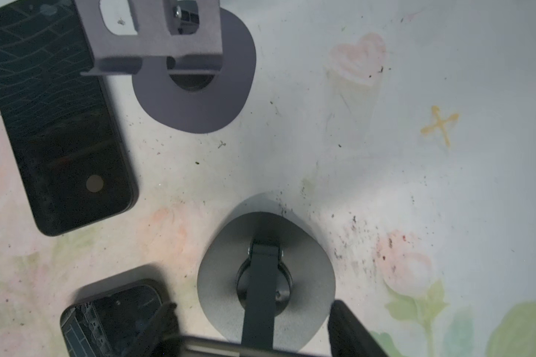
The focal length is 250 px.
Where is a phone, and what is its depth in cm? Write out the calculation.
Position in the image: (53, 102)
Endpoints: (5, 126), (107, 93)
Size in the image = sqrt((107 - 5)^2 + (126 - 93)^2) = 107 px
True size ≈ 7.5 cm
Distance = focal length * true size / size in the image = 250 * 7.5 / 107 = 17.5 cm
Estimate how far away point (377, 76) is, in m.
0.167
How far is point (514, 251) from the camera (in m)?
0.165
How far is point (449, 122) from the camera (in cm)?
16.6
